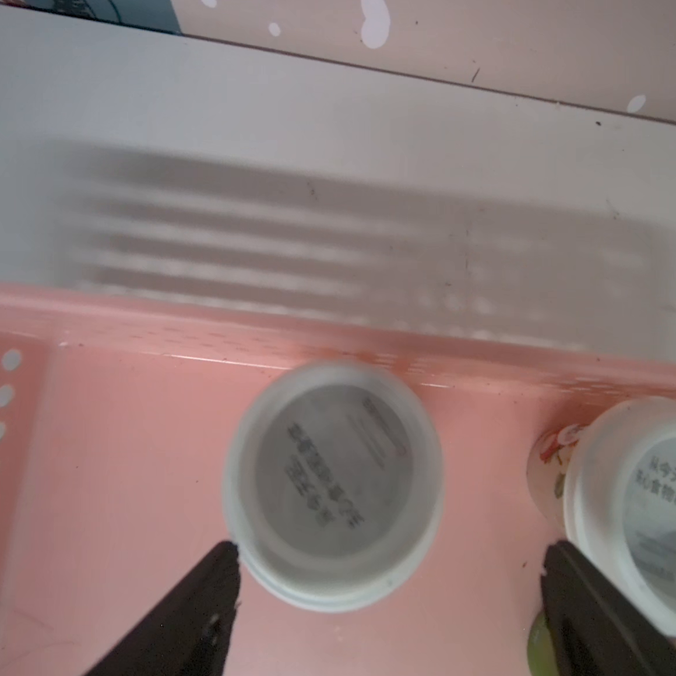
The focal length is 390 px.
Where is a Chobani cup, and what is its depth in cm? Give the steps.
Location: (333, 489)
Edges: (224, 486), (442, 486)
Size in the image = 442 - 224 = 218 px
True size ≈ 6.5 cm
Depth = focal length × true size / size in the image = 390 × 6.5 / 218 = 11.6 cm
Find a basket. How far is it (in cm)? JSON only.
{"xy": [34, 419], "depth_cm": 17.5}
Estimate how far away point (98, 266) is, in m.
0.203
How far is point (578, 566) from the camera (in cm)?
8.2
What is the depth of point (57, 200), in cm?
20.7
